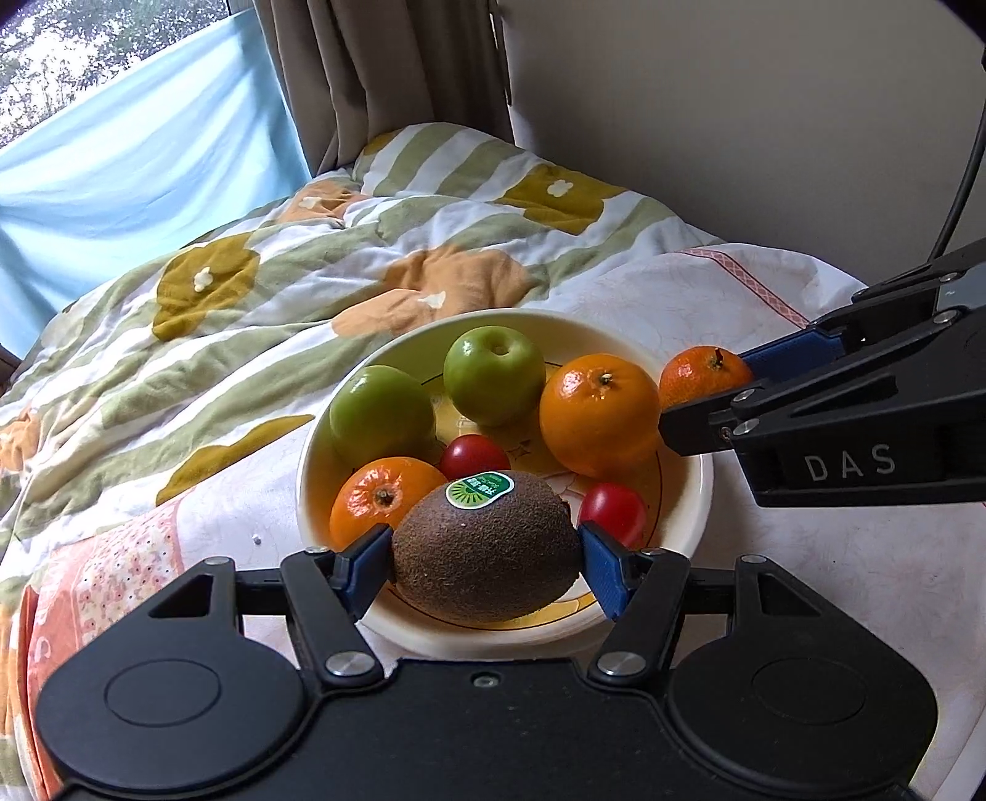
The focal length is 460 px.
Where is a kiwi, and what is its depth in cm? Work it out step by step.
Location: (501, 560)
Opposite edges: (394, 570), (574, 529)
Size in pixels = √((574 − 394)² + (570 − 529)²) = 185 px
Actual size ≈ 5.4 cm
Depth = focal length × actual size ÷ size in pixels = 460 × 5.4 ÷ 185 = 13.4 cm
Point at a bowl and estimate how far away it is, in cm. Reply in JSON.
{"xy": [676, 488], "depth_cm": 20.5}
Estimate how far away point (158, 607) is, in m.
0.069
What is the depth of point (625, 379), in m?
0.202
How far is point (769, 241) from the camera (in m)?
0.737
